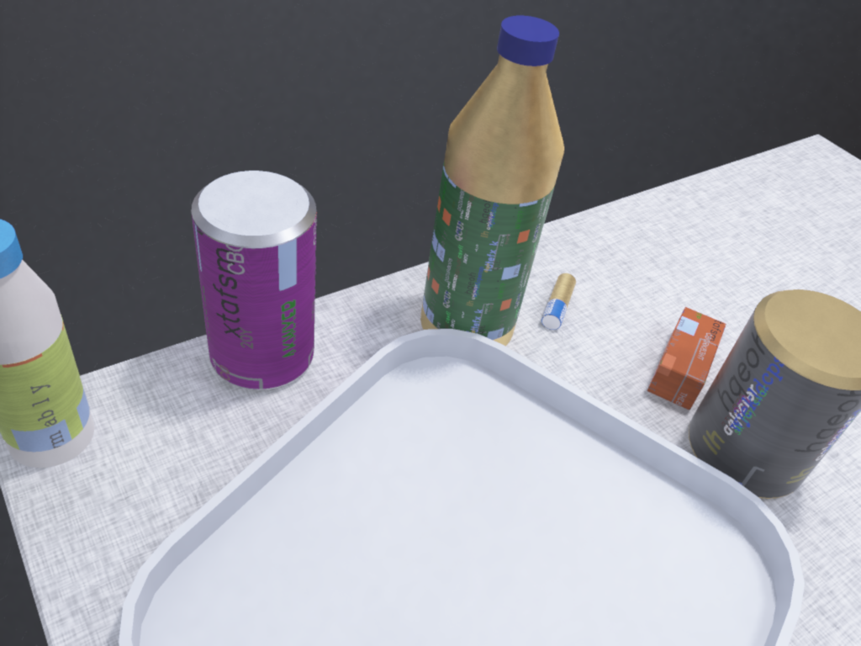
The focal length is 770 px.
Input: Check: the battery at (558, 301) nearer than 900 mm to camera? Answer yes or no.
Output: yes
Input: Check: the can at (782, 393) nearer than 200 mm to camera? Answer yes or no.
Output: no
Input: Check: the bottle at (495, 189) nearer than 1000 mm to camera? Answer yes or no.
Output: yes
Input: Check: point (177, 154) nearer than 4000 mm to camera? Answer yes or no.
Output: yes
Input: Check: point (246, 187) nearer than 200 mm to camera? Answer yes or no.
Output: no
